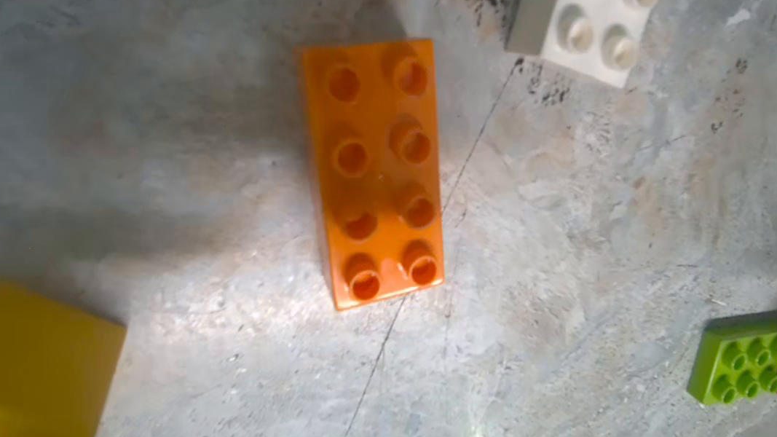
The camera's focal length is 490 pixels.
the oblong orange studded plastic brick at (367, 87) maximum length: 6 cm
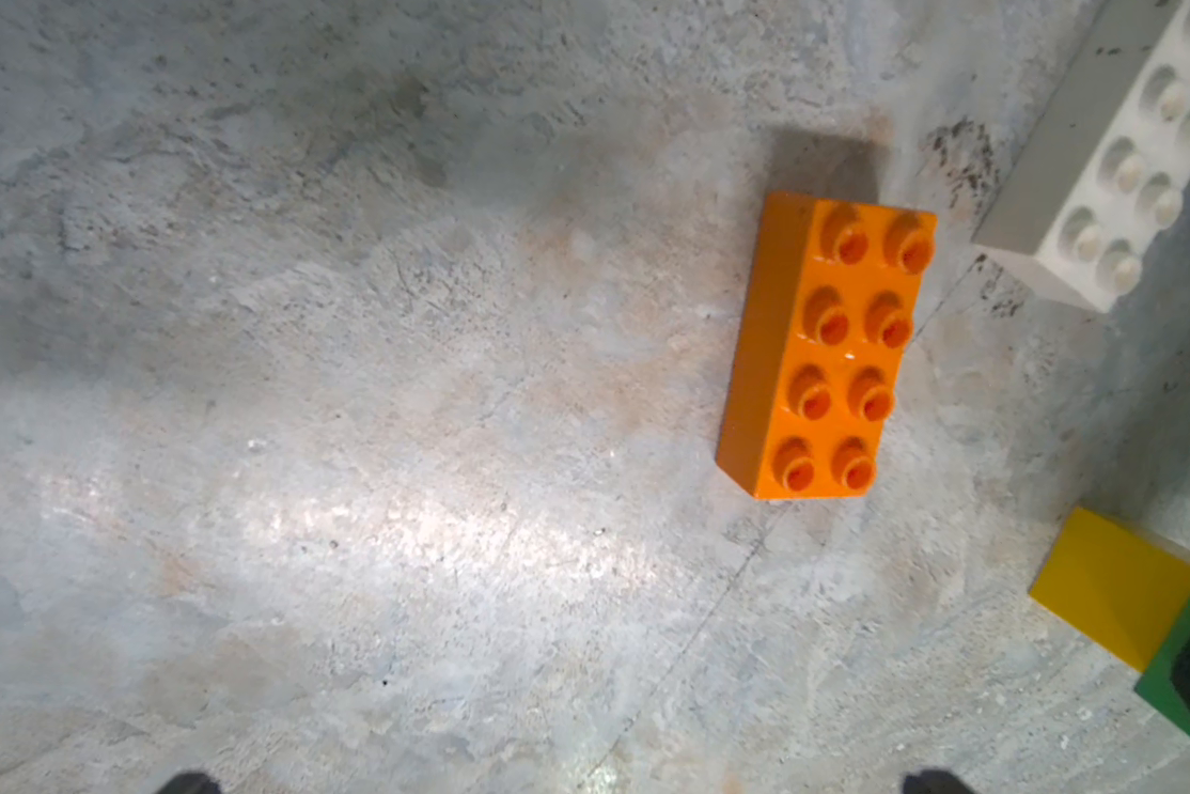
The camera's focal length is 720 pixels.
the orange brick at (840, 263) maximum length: 6 cm
